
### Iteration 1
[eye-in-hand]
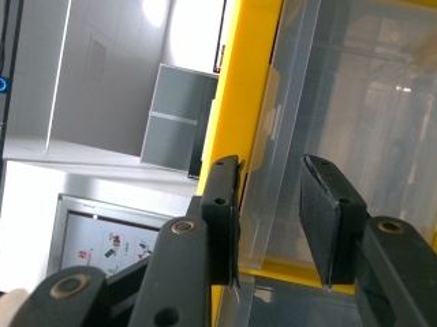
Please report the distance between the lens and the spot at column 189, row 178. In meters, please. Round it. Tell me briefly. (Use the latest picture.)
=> 1.8 meters from the camera.

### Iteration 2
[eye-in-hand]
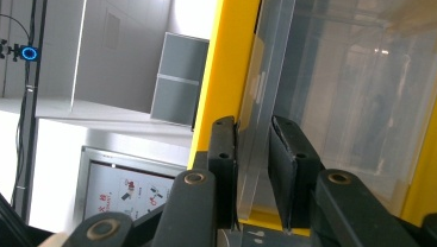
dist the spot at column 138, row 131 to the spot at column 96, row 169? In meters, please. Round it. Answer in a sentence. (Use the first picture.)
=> I get 1.8 meters.
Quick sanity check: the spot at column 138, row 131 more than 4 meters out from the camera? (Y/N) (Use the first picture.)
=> N
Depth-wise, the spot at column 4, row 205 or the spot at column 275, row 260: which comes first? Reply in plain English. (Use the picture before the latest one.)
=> The spot at column 275, row 260, by the look of it.
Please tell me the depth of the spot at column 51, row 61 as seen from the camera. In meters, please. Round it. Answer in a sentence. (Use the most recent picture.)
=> It's about 2.1 meters away.
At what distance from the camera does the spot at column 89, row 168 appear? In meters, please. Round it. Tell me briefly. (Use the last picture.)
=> Around 1.4 meters.
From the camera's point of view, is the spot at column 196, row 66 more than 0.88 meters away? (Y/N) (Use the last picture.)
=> Y
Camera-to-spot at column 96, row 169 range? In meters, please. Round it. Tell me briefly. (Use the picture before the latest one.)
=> Roughly 1.6 meters from the viewpoint.
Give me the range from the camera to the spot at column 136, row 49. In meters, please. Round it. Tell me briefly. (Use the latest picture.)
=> 3.1 meters.
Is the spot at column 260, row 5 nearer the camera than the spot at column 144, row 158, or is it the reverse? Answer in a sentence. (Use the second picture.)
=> The spot at column 260, row 5 is closer.
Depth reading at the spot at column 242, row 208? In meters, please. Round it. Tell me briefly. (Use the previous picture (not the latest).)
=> Roughly 0.1 meters from the viewpoint.
